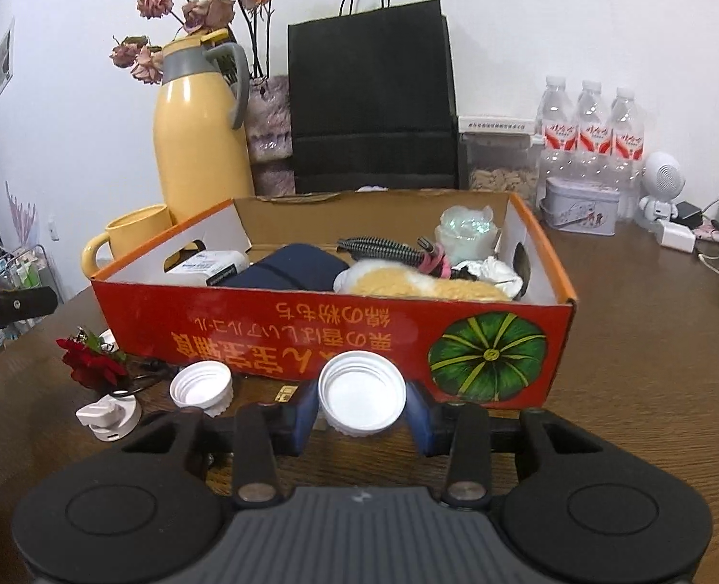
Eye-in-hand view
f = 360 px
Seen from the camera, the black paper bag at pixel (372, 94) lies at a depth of 46.4 centimeters.
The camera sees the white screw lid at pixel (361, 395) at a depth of 13.2 centimeters.
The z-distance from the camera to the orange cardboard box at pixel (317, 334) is 18.4 centimeters.
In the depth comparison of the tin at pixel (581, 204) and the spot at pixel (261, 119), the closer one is the tin at pixel (581, 204).
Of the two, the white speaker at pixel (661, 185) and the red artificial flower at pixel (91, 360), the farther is the white speaker.
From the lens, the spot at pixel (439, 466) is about 15.6 centimeters away.
